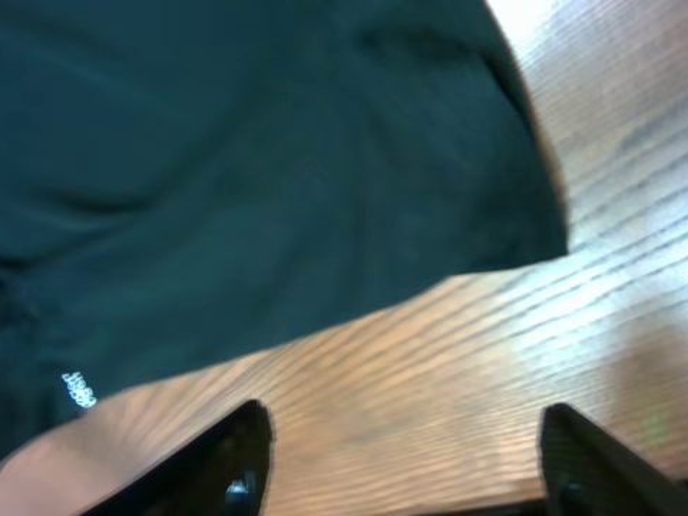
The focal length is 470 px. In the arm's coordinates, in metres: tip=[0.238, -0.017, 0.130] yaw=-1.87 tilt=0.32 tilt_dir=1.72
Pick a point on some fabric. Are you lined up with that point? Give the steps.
Fabric: pixel (241, 164)
Going straight down, the gripper lands at: (496, 172)
Error right in the picture: about -0.135 m
Error up in the picture: about -0.012 m
Picture right, in the arm's axes = (cos(yaw), sin(yaw)) = (cos(-1.87), sin(-1.87)) = (-0.295, -0.956)
Picture up, in the arm's axes = (-sin(yaw), cos(yaw)) = (0.956, -0.295)
Move = error right * picture right + error up * picture up = -0.135 * (-0.295, -0.956) + (-0.012) * (0.956, -0.295) = (0.028, 0.133) m
Target = tip + move = (0.238, -0.017) + (0.028, 0.133) = (0.266, 0.116) m
Length of the move = sqrt(0.028^2 + 0.133^2) = 0.136 m
Lined up (within 0.02 m)? 0.136 >= 0.02, so no
